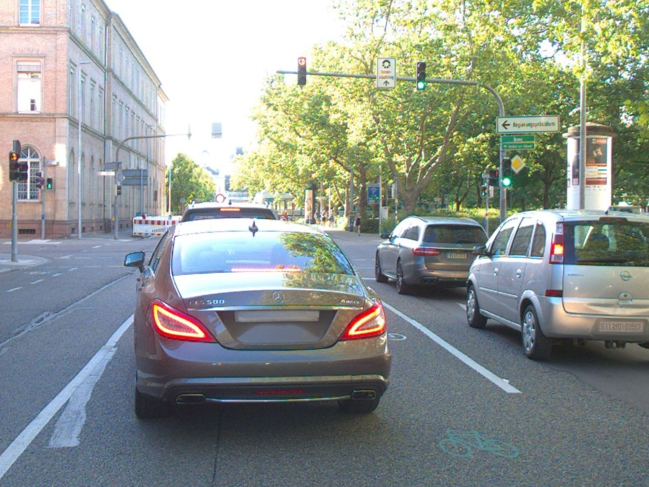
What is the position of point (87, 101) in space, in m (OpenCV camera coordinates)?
(-13.52, -7.69, 48.75)

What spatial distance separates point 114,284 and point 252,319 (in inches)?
529

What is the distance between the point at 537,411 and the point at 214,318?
2885 millimetres

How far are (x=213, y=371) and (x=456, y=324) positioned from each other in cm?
733

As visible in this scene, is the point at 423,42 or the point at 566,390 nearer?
the point at 566,390

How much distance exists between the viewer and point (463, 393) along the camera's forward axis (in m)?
7.68

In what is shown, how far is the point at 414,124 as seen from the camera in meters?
48.5

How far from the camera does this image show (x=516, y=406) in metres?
7.21

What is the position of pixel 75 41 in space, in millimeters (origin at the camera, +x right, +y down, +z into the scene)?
(-13110, -10161, 44903)

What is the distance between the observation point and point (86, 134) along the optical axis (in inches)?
1921

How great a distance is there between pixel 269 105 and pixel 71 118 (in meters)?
27.9

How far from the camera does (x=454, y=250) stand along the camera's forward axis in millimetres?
16384

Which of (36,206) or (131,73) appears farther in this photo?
(131,73)

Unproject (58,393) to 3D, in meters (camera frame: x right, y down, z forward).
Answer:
(-2.28, 1.22, 7.38)

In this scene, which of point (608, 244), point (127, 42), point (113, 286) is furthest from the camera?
point (127, 42)

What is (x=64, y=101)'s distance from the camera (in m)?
43.0

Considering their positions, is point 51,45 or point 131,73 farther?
point 131,73

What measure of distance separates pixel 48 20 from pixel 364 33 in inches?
706

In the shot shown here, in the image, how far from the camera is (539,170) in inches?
2359

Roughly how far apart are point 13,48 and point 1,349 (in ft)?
120

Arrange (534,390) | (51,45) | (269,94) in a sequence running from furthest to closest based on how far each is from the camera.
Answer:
(269,94) → (51,45) → (534,390)

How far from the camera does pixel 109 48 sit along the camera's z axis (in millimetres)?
55325

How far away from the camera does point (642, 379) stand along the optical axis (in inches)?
341
